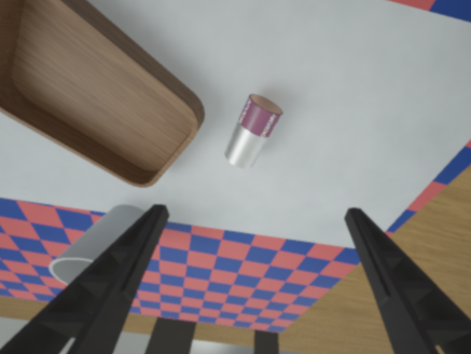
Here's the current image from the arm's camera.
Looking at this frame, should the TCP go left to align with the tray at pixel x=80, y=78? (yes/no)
yes
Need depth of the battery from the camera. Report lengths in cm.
around 17.5 cm
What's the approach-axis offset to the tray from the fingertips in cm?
around 12.3 cm
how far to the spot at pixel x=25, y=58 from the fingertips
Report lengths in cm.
around 23.7 cm
